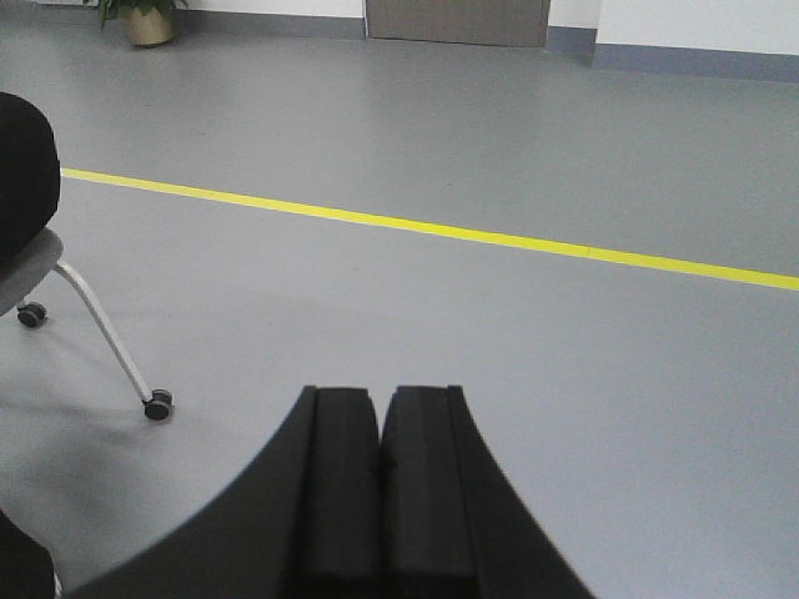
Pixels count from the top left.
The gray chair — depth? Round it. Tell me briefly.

The depth is 97cm.

